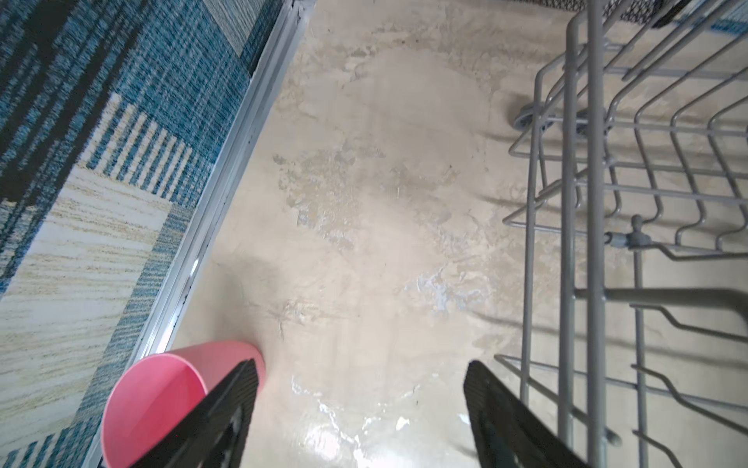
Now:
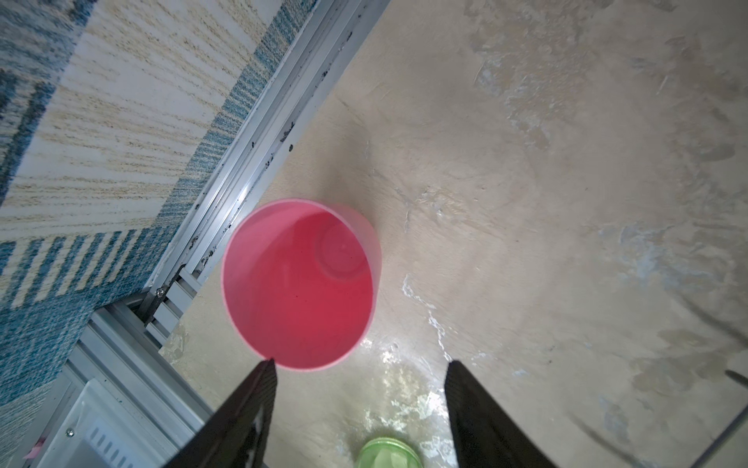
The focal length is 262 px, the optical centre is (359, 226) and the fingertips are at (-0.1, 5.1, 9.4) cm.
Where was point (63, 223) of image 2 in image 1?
out of view
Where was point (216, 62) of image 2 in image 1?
[118, 269]
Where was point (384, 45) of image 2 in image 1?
[236, 220]
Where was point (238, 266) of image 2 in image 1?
[120, 434]
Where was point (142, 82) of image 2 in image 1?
[53, 307]
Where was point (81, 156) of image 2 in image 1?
out of view
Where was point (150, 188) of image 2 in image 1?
[66, 388]
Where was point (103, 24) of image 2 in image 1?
[18, 286]
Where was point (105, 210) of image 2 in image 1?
[21, 424]
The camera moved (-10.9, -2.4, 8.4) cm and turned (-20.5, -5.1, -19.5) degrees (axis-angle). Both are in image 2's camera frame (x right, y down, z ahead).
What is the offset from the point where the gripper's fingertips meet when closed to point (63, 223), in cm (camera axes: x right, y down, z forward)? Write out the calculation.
Match in image 1: out of view, so can't triangulate
Estimated depth ≈ 19.7 cm
Right of the camera = (x − centre x) × depth ÷ focal length = (63 − 359) × 19.7 ÷ 262 = -22.3 cm
Down from the camera = (y − centre y) × depth ÷ focal length = (223 − 226) × 19.7 ÷ 262 = -0.2 cm
From the fingertips = (right, down, depth) − fingertips = (-22.3, -0.2, 19.7) − (-0.1, 5.1, 9.4) = (-22.2, -5.3, 10.3) cm
Between the fingers? no
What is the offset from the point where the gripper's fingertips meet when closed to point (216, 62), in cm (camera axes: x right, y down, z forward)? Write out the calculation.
Match in image 1: (118, 269)
Lens distortion: small
Without the rotation = (118, 269) rotated by (20.5, 5.1, 19.5) degrees = (160, 98)
Disparity in x = 160 − 216 = -56 px
Pixels from centre = 160 − 359 = -199 px
Depth = (focal length × move right − pixels from centre × move ahead) ÷ disparity = (262 × (-10.9) − (-199) × 8.4) ÷ (-56) = (-2855.8 − (-1671.6)) ÷ (-56) = -1184.2 ÷ (-56) = 21.1 cm
Right of the camera ≈ -11.4 cm
Down from the camera ≈ -12.3 cm
From the fingertips = (right, down, depth) − fingertips = (-11.4, -12.3, 21.1) − (-0.1, 5.1, 9.4) = (-11.3, -17.4, 11.7) cm
Between the fingers? no
